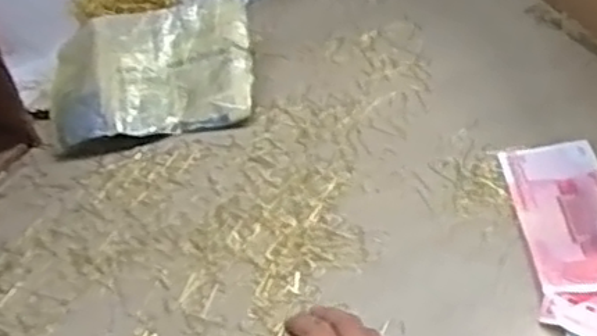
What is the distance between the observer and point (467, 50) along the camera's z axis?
2.567 feet

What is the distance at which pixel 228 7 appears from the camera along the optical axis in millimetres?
795

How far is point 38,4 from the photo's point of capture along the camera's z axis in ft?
2.894

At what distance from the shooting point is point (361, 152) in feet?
2.319

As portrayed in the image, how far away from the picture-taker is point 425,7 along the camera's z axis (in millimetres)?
845

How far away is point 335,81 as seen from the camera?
79.2cm

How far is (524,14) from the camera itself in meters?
0.810

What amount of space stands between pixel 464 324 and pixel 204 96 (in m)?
0.336

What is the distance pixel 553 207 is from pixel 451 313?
4.65 inches

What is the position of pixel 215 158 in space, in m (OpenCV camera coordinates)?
(-0.071, -0.008, 0.727)

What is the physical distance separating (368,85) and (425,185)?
144mm

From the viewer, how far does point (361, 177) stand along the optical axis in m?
0.682

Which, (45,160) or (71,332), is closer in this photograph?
(71,332)

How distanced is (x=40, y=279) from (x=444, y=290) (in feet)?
1.012

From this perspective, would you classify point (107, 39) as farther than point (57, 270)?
Yes

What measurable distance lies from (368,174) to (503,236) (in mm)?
130

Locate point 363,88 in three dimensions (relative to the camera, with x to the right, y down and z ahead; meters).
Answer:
(0.060, -0.074, 0.762)

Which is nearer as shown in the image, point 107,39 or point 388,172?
point 388,172

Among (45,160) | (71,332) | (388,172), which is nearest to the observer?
(71,332)

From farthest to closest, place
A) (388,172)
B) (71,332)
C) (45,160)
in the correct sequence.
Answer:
(45,160) > (388,172) > (71,332)

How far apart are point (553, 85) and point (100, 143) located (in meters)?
0.412

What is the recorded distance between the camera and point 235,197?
68.8 cm

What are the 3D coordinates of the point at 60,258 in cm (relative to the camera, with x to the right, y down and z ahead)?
(-18.5, 7.0, 67.2)
